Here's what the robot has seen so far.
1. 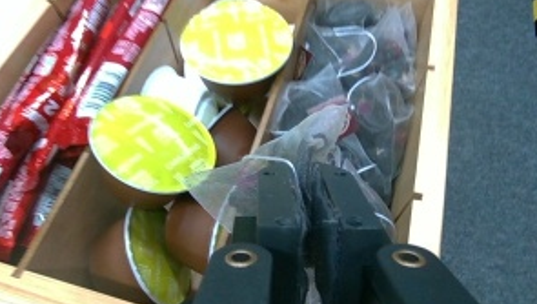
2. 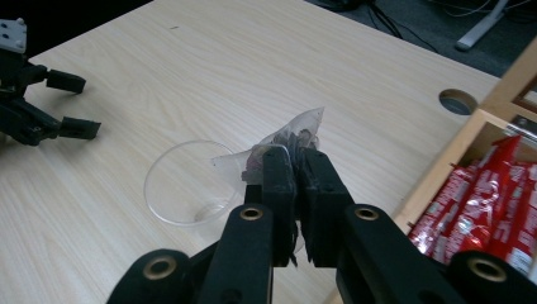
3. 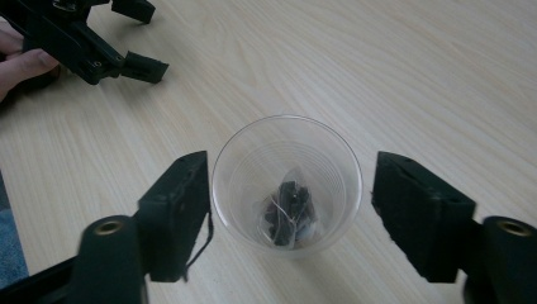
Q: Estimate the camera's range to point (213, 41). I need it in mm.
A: ~306 millimetres.
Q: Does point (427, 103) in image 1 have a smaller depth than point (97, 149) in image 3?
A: Yep.
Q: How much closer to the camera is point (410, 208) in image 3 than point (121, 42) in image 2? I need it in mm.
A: 380 millimetres.
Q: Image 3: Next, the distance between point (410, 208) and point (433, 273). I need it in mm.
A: ~18 millimetres.
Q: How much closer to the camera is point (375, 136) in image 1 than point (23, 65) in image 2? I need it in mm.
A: 114 millimetres.
